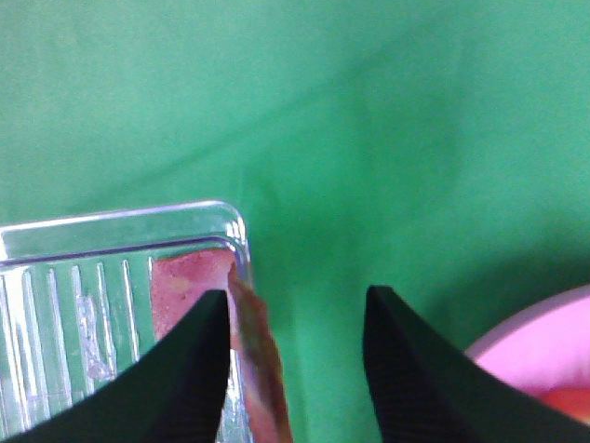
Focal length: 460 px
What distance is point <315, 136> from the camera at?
approx. 19.2 cm

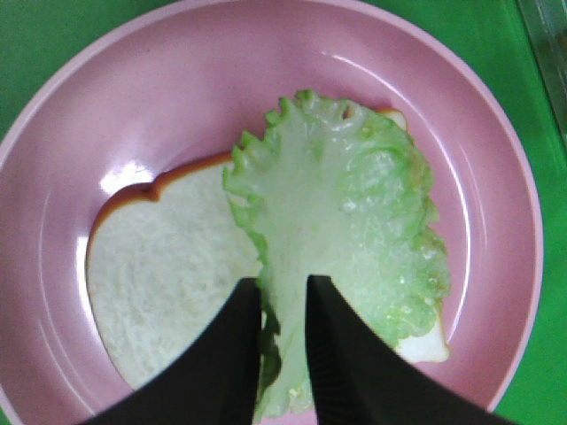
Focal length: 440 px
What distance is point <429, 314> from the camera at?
approx. 16.8 cm

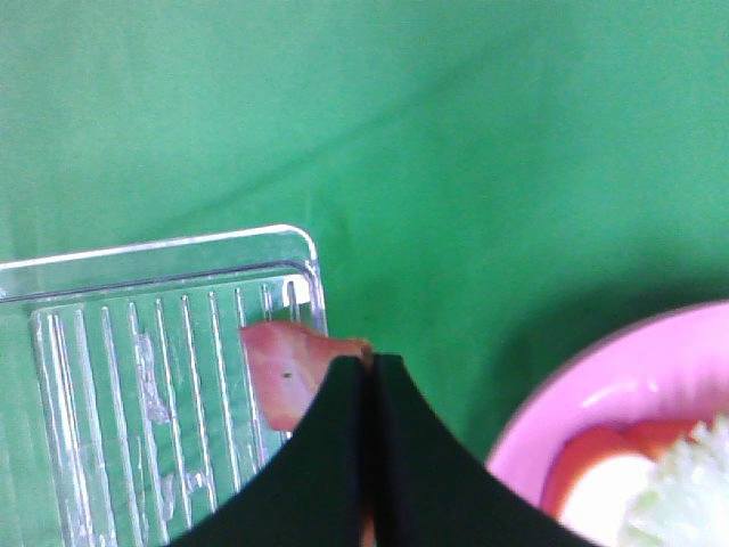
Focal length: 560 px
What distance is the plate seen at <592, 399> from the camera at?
approx. 21.3 cm

